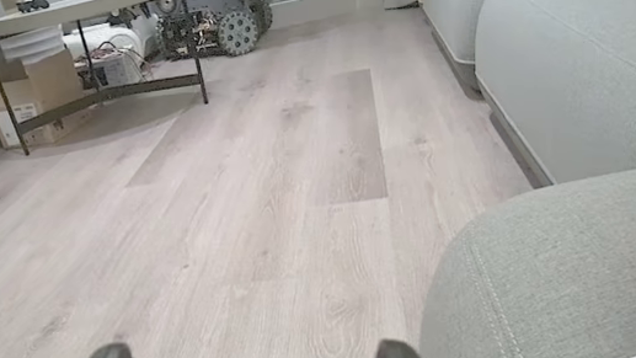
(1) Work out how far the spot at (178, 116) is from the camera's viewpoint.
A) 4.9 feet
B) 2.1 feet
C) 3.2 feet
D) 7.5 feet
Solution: D)
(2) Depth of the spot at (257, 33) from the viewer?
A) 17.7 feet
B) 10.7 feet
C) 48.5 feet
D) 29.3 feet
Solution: B)
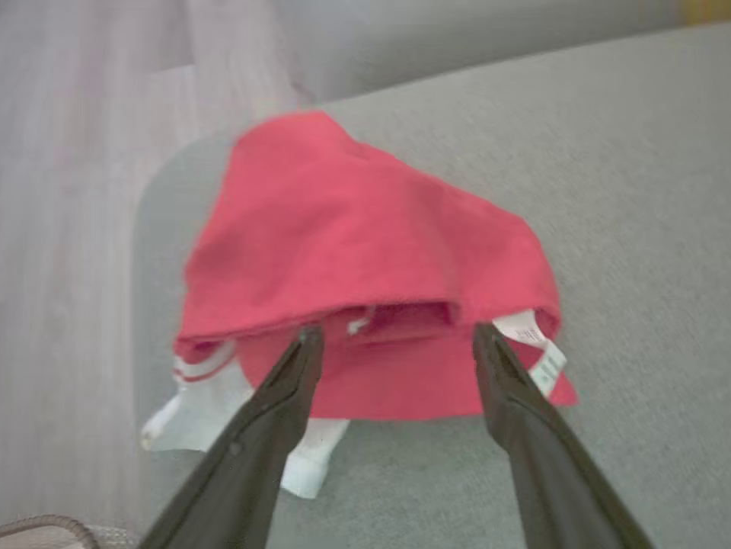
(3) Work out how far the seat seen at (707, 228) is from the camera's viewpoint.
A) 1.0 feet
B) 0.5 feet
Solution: A)
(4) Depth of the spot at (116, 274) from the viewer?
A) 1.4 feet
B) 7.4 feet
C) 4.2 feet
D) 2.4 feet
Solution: D)
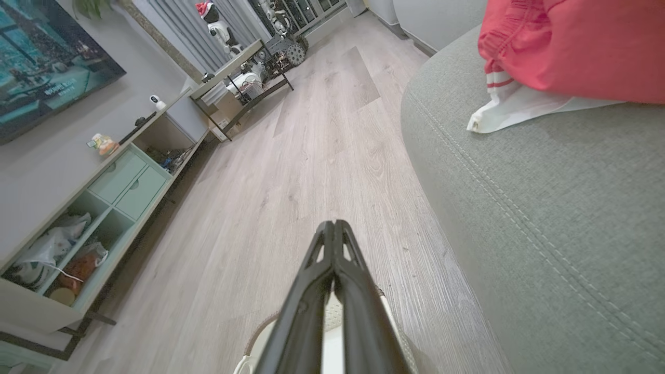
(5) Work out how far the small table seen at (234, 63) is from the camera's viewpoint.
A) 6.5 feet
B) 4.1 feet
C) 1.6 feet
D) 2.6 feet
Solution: A)
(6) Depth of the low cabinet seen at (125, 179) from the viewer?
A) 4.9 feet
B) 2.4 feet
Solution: A)
